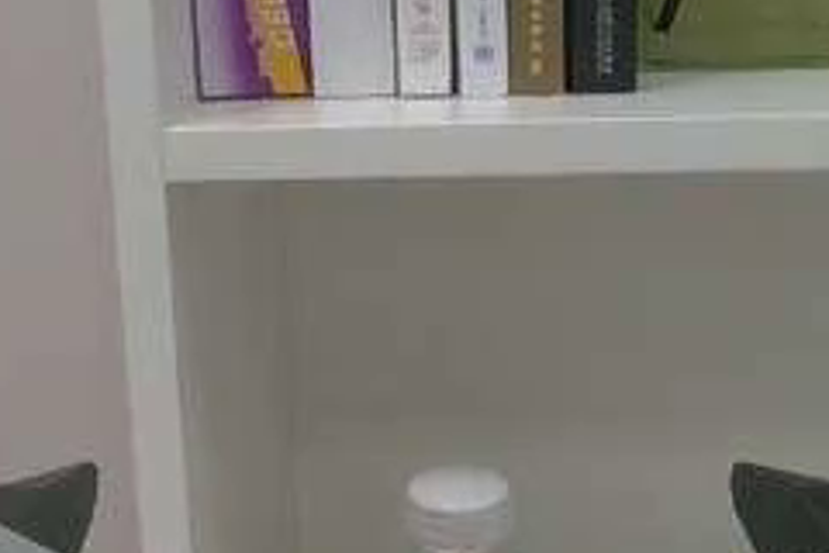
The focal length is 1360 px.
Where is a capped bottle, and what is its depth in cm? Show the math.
Location: (454, 533)
Edge pixels: (405, 539), (509, 539)
Size in pixels = 509 − 405 = 104 px
Physical size ≈ 3.8 cm
Depth = focal length × physical size / size in pixels = 1360 × 3.8 / 104 = 49.7 cm
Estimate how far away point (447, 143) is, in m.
0.44
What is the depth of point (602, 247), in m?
0.69
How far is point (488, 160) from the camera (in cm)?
44.3
